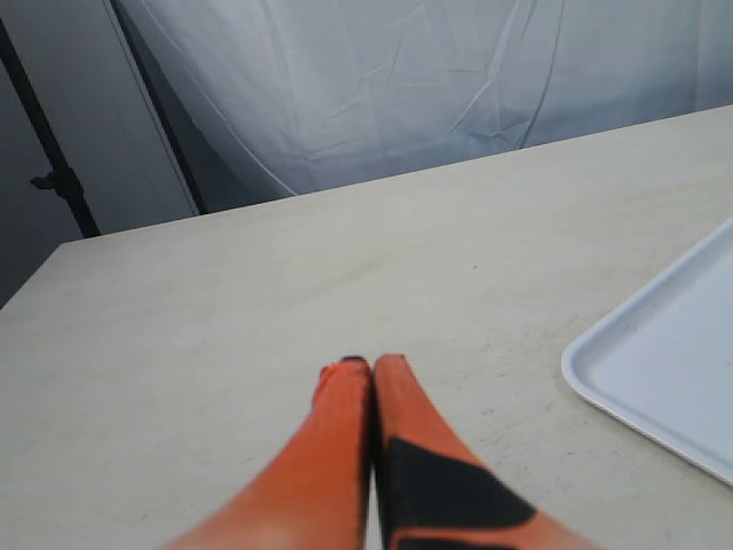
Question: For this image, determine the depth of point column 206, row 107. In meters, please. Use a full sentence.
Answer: Point column 206, row 107 has a depth from the camera of 0.770m.

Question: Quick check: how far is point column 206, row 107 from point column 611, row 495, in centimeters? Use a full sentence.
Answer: Point column 611, row 495 lies at a distance from point column 206, row 107 of about 66.7cm.

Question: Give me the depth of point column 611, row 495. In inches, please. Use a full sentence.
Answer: Along the camera's viewing axis, point column 611, row 495 is 11.8in out.

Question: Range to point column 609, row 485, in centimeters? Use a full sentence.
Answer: Point column 609, row 485 sits 30.4cm from the camera.

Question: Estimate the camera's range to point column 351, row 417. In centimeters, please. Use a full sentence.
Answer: In camera coordinates, point column 351, row 417 has a depth of 9.0cm.

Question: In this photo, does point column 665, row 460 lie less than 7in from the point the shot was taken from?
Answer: nope

